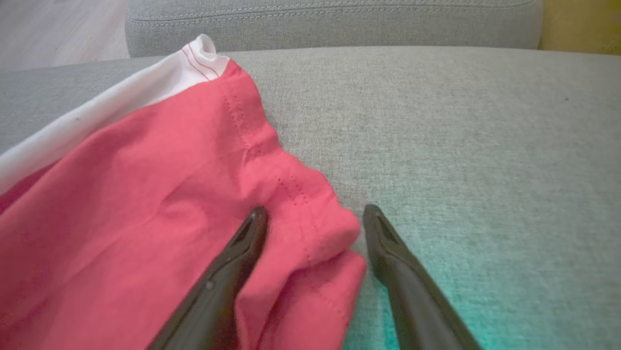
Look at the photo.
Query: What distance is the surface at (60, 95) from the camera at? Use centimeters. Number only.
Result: 16.3
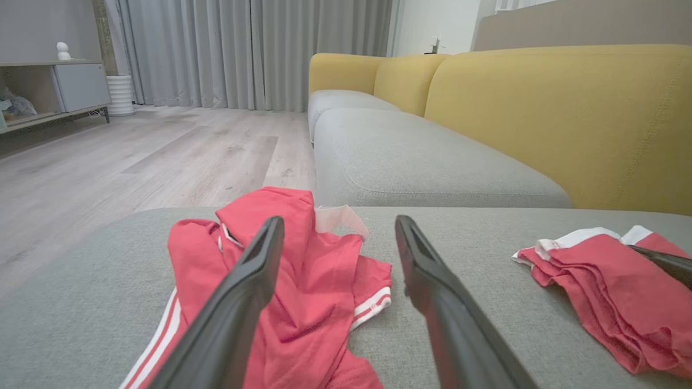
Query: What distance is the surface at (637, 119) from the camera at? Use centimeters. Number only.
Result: 57.6
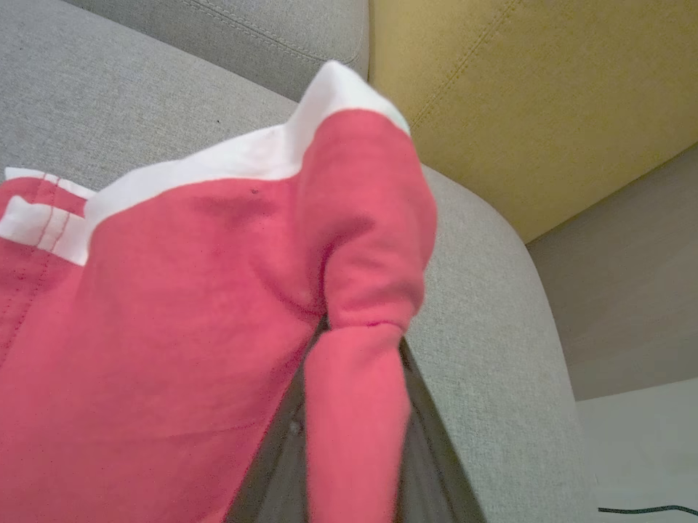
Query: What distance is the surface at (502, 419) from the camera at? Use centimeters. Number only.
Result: 21.7
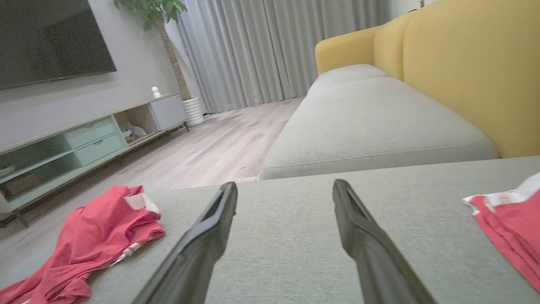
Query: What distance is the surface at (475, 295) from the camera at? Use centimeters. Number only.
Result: 15.8
